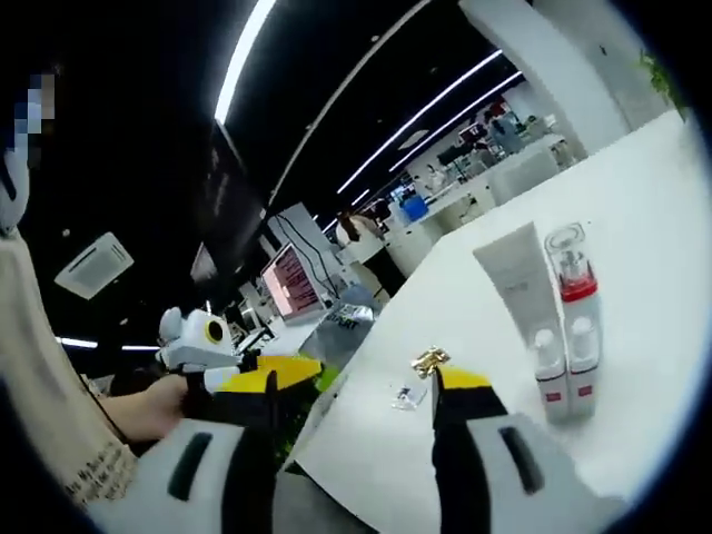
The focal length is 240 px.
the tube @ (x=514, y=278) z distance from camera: 16 cm
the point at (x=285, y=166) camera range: 349 cm
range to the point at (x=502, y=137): 277 cm
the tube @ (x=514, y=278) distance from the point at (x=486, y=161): 388 cm
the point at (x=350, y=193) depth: 552 cm
